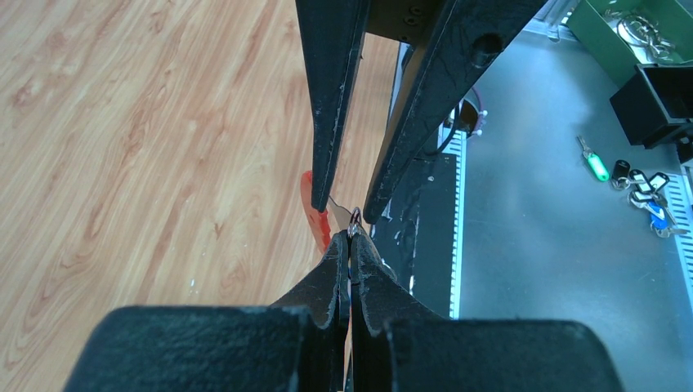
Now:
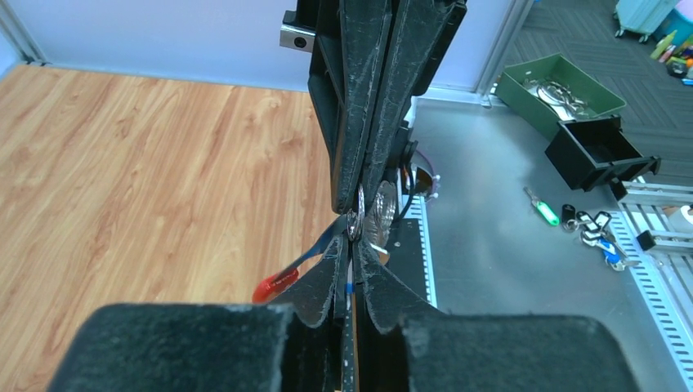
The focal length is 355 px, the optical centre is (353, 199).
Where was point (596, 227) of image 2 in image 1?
[650, 189]
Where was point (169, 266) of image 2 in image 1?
[200, 171]
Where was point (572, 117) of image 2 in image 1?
[653, 61]
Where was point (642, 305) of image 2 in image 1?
[679, 275]
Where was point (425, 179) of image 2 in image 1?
[470, 114]
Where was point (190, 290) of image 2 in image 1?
[219, 197]
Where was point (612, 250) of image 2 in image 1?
[661, 215]
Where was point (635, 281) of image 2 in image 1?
[677, 250]
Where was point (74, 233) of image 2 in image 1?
[109, 128]
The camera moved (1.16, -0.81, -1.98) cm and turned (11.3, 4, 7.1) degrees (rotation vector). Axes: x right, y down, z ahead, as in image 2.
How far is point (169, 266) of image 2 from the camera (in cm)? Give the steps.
In image 1: (200, 171)
Lens distortion: small
Corrected for the turn = (200, 171) rotated by (-11.3, -4, -7.1) degrees = (170, 263)
Shift in y = 263 - 266 = -3 px, too small to triangulate
Estimated depth ~ 50.5 cm
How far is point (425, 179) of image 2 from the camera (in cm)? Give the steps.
In image 1: (470, 114)
Lens distortion: small
Corrected for the turn = (470, 114) rotated by (-11.3, -4, -7.1) degrees = (434, 175)
Shift in x = 434 - 425 = 9 px, too small to triangulate
Estimated depth ~ 64.3 cm
